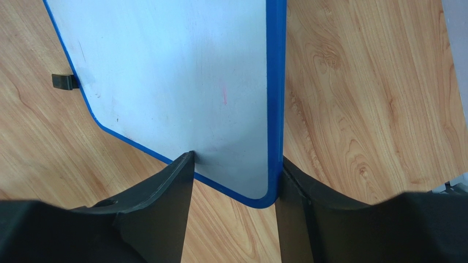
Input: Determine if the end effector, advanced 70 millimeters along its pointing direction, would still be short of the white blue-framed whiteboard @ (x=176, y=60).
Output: no
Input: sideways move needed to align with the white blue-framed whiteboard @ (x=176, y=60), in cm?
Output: 2.9 to the left
